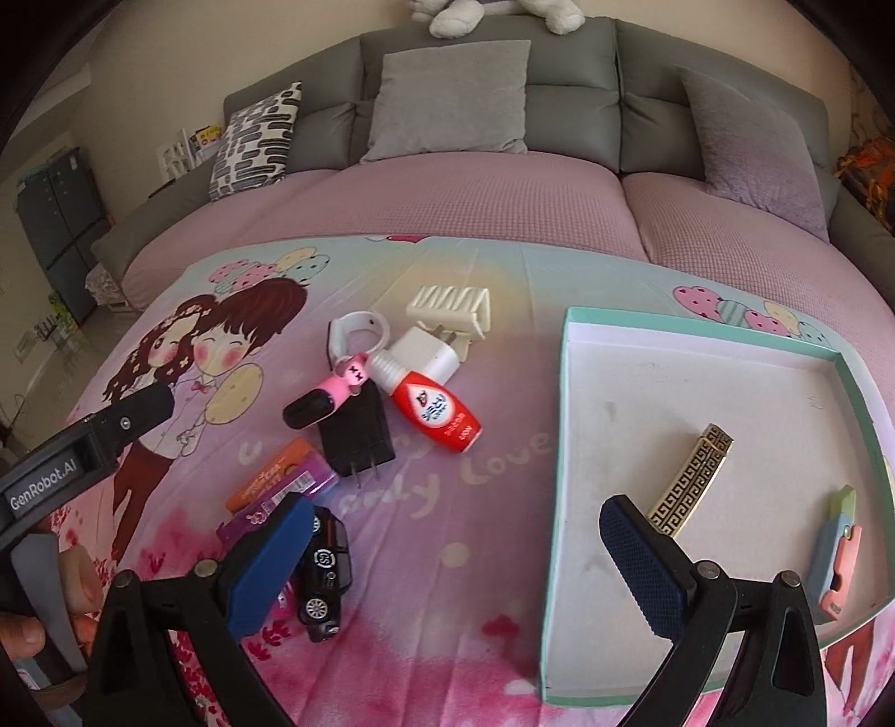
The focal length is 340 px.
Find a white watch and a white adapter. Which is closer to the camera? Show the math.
White watch: at (356, 336), depth ≈ 27.0 cm
White adapter: at (425, 350), depth ≈ 21.7 cm
Comparison: 21.7 < 27.0
Answer: white adapter
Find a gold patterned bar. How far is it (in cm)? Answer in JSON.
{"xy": [691, 481], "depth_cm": 14.6}
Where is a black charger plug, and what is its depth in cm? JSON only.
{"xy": [358, 434], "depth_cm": 19.0}
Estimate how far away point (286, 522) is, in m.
0.088
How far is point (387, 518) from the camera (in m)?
0.181
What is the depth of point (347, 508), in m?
0.186
